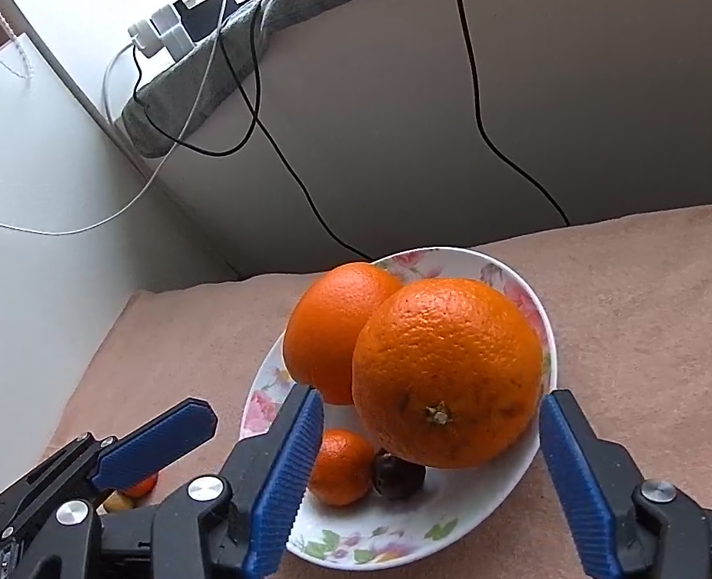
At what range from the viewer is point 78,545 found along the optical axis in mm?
61

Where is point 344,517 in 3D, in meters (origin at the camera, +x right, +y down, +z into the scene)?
(-0.008, 0.108, 0.208)

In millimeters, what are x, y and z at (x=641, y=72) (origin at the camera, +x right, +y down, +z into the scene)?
(206, -162, 277)

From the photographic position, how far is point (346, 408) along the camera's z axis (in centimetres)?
26.6

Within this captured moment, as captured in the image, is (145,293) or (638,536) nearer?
(638,536)

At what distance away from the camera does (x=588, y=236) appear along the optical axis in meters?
0.25

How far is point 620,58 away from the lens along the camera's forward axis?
10.92 inches

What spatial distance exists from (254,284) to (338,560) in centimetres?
28.7

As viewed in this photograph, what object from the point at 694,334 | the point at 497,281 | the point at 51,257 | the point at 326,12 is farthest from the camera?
the point at 51,257

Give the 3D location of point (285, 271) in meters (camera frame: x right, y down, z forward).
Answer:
(-0.101, -0.025, 0.676)

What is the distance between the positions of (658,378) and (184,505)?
191mm

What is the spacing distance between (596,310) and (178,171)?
0.54m

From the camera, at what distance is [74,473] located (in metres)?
0.16

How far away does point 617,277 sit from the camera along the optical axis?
0.22 metres

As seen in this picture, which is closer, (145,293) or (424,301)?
(424,301)

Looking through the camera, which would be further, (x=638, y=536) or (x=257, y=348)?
(x=257, y=348)

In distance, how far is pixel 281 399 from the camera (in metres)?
0.28

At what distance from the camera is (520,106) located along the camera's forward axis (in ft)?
1.12

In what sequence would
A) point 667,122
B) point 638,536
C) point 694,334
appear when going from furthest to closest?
point 667,122 > point 694,334 > point 638,536

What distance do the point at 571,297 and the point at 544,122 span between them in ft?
0.60

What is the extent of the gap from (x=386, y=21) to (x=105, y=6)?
0.51m

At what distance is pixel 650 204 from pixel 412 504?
333 millimetres

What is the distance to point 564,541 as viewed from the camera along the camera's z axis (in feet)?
0.52
